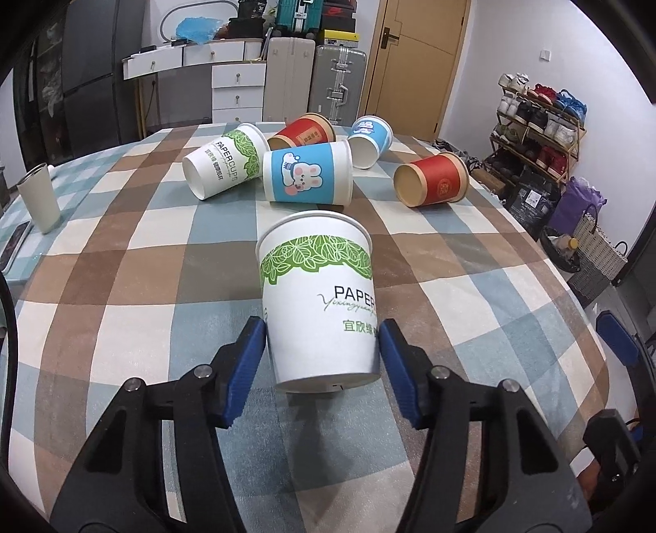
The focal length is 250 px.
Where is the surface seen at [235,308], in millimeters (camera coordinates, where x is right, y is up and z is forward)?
(-60, -36, 166)

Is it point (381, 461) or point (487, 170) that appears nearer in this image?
point (381, 461)

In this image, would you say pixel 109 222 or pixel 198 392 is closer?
pixel 198 392

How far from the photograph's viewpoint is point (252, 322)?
11.3 centimetres

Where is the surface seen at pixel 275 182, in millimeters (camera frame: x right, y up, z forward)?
(-44, 72, 233)

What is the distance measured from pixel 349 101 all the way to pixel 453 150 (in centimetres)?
132.1

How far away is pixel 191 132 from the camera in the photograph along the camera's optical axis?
0.430 m

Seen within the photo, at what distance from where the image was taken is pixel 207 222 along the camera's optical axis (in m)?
0.229

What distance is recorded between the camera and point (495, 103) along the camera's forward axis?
61.40 inches

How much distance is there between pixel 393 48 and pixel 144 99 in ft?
7.245

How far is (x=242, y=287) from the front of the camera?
181 millimetres

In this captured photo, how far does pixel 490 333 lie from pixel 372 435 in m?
0.137

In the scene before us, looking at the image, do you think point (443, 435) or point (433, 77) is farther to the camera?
point (433, 77)

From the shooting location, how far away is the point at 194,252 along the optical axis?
19.8cm

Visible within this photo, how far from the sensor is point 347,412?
12.6 cm

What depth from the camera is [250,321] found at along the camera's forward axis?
11.3 centimetres

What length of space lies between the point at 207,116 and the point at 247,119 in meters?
0.538

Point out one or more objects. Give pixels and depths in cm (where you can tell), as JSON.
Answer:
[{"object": "phone", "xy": [14, 242]}, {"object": "checked tablecloth", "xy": [122, 254], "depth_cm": 18.1}, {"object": "green leaf band", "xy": [317, 253]}, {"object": "grey tumbler", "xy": [39, 197]}, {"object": "blue bunny cup", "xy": [308, 174], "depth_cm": 22.8}, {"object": "leaf cup", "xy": [223, 162], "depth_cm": 23.3}]
